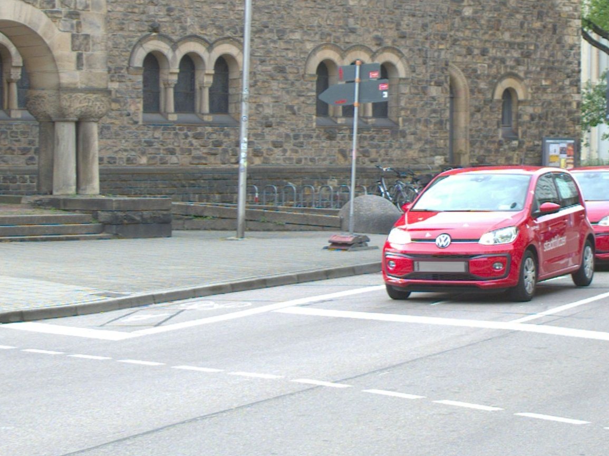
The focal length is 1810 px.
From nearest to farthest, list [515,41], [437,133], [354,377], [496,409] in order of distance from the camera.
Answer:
[496,409] < [354,377] < [437,133] < [515,41]

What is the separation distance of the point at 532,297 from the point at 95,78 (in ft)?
43.9

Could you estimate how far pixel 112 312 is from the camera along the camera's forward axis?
18991 mm

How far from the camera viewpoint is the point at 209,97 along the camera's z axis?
42.3 metres

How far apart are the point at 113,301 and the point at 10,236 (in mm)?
9514

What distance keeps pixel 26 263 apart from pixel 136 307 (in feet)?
17.0

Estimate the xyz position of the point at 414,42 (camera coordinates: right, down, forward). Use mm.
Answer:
(2796, -4716, 46203)

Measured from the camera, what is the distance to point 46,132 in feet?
127

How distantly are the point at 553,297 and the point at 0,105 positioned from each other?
68.0ft

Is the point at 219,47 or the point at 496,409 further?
the point at 219,47

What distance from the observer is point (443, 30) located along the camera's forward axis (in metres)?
46.8

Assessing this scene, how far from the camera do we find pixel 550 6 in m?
51.2

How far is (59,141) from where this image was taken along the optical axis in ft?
103

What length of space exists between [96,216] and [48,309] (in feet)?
37.8

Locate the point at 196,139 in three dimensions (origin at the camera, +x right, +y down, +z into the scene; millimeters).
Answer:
(-2488, -2029, 41636)

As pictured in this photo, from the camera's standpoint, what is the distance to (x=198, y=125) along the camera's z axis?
4166 cm

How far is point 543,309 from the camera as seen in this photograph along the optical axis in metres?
18.9

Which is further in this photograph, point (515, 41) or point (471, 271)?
point (515, 41)

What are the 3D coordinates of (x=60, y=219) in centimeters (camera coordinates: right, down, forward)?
(-400, -14, 2945)

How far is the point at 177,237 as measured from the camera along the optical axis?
30.2 metres

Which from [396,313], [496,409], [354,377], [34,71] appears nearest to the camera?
[496,409]

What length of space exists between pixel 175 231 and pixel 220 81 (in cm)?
1249

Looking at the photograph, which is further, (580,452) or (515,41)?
(515,41)
